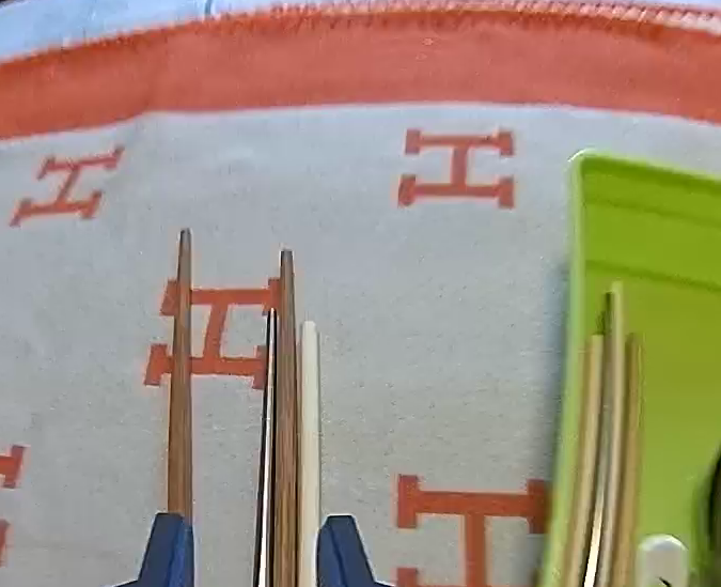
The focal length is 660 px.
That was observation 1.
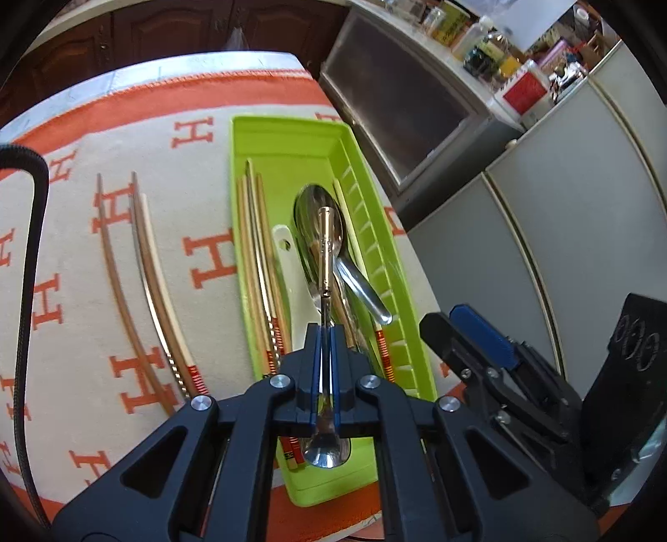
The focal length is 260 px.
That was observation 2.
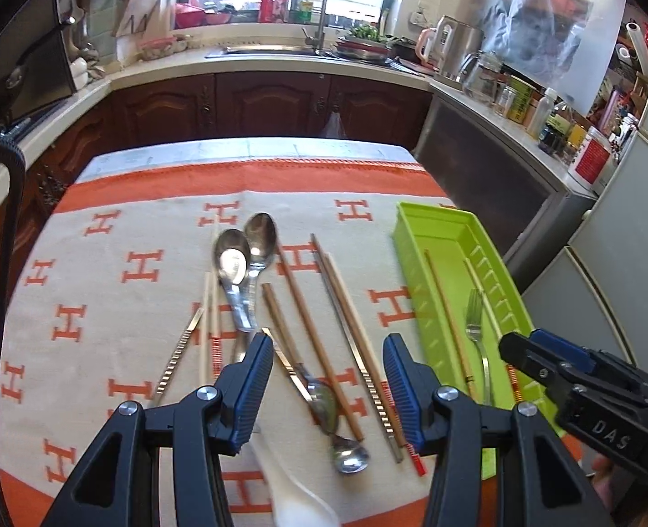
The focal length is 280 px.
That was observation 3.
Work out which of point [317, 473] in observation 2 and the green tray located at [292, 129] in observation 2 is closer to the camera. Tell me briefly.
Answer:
Looks like point [317, 473] in observation 2.
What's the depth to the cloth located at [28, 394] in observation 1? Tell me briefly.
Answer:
21.6 cm from the camera.
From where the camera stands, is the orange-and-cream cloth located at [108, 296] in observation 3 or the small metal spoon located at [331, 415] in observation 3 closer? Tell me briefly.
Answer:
Going with the small metal spoon.
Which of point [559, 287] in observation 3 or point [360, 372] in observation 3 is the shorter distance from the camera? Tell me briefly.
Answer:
Looks like point [360, 372] in observation 3.
